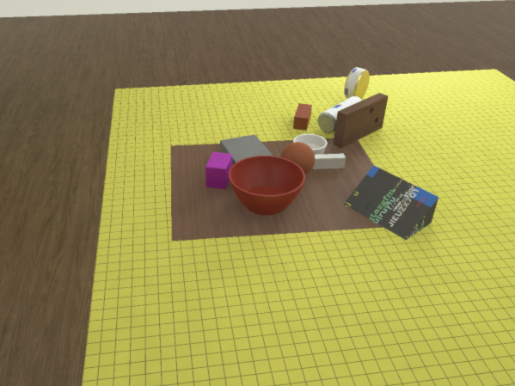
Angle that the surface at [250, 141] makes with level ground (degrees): 0°
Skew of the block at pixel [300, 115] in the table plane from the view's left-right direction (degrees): 78°
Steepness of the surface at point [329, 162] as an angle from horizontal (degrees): 89°
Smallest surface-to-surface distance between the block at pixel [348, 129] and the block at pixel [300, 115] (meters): 0.09 metres
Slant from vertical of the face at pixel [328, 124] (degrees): 0°
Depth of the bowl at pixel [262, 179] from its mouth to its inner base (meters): 0.06 metres
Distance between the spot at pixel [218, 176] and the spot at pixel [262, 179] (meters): 0.09 metres
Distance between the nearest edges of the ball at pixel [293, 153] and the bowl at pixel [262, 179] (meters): 0.02 metres
